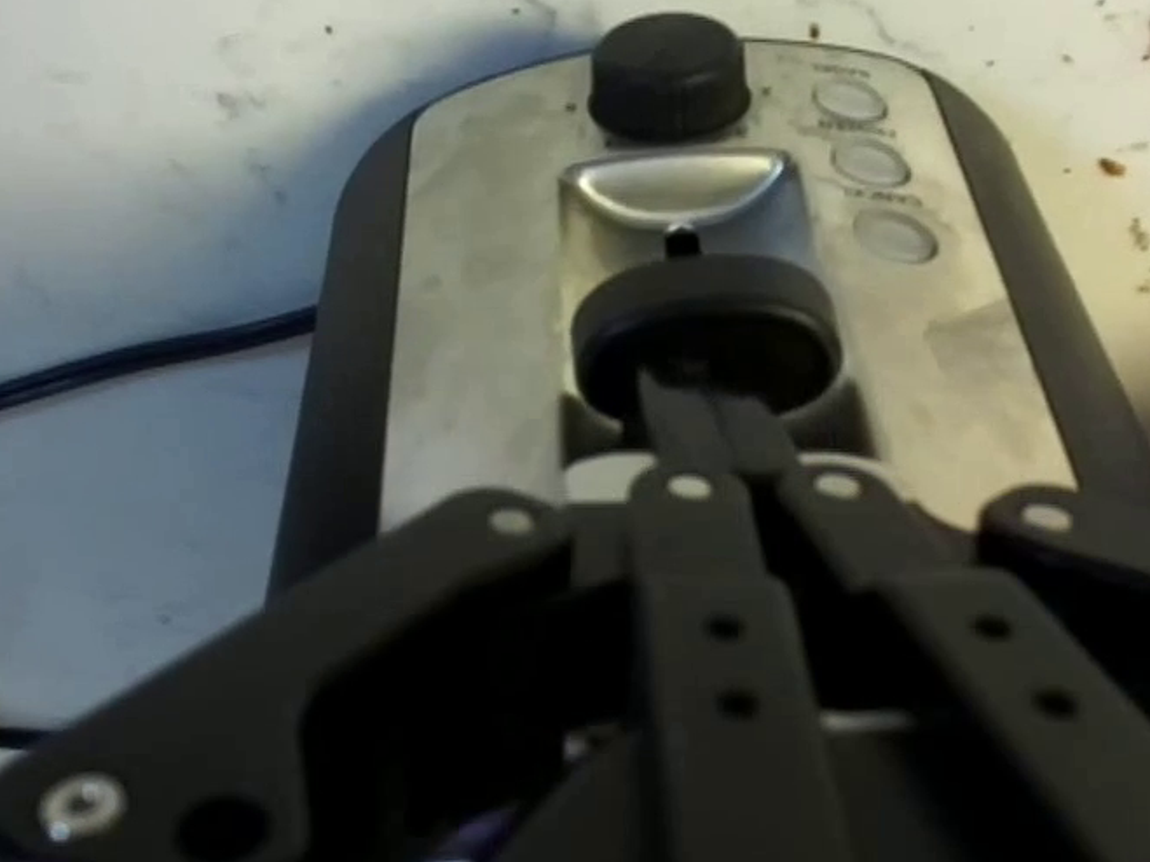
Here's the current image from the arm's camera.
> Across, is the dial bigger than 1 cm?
yes
